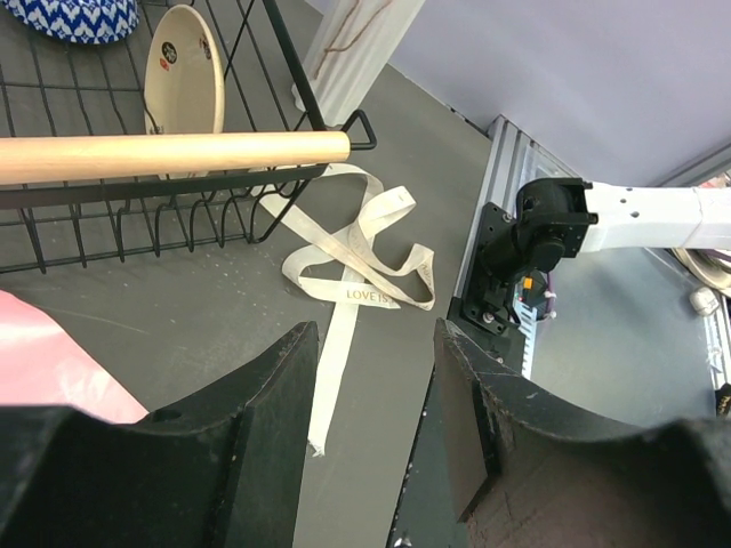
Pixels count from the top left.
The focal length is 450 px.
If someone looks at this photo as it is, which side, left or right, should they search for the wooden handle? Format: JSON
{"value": "left"}

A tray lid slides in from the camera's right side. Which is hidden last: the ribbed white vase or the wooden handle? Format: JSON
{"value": "the wooden handle"}

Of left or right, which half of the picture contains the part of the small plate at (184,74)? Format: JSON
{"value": "left"}

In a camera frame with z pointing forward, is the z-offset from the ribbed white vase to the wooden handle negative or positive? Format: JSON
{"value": "negative"}

